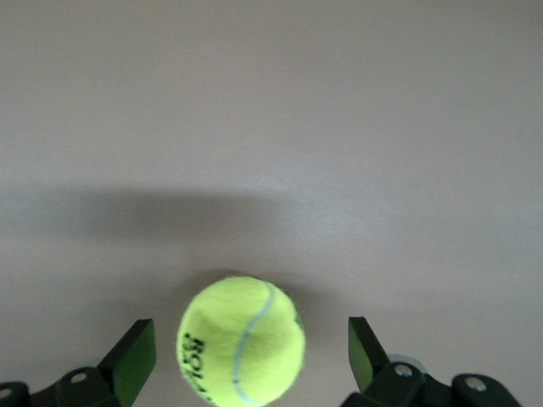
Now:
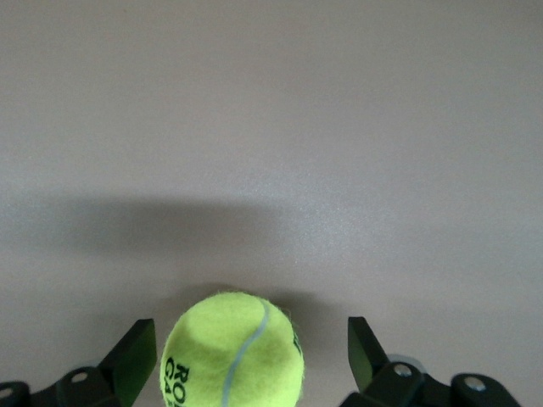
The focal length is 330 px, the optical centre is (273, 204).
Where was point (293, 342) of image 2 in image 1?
[296, 320]
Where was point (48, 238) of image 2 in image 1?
[65, 228]
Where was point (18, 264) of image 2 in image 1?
[36, 252]
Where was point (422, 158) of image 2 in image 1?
[413, 152]
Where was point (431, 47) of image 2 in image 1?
[422, 49]
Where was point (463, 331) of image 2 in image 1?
[451, 312]
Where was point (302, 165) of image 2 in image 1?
[302, 159]
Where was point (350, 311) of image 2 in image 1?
[348, 295]
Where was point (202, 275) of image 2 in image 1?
[210, 262]
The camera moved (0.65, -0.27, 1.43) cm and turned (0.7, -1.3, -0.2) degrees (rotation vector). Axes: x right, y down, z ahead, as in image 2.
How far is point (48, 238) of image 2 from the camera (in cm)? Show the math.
Match in image 1: (65, 228)
Lens distortion: small
Corrected for the turn = (65, 228) rotated by (-0.7, 1.3, 0.2) degrees = (75, 231)
Parallax in x = 75 - 48 = 27 px
Pixels from centre = 75 - 273 = -198 px
Depth = (focal length * move right - pixels from centre * move ahead) / parallax = (330 * 0.65 - (-198) * 1.43) / 27 = (214.5 - (-283.14)) / 27 = 497.64 / 27 = 18.4 cm
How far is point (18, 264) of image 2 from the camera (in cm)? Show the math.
Match in image 1: (36, 252)
Lens distortion: small
Corrected for the turn = (36, 252) rotated by (-0.7, 1.3, 0.2) degrees = (47, 255)
Parallax in x = 47 - 18 = 29 px
Pixels from centre = 47 - 273 = -226 px
Depth = (focal length * move right - pixels from centre * move ahead) / parallax = (330 * 0.65 - (-226) * 1.43) / 29 = (214.5 - (-323.18)) / 29 = 537.68 / 29 = 18.5 cm
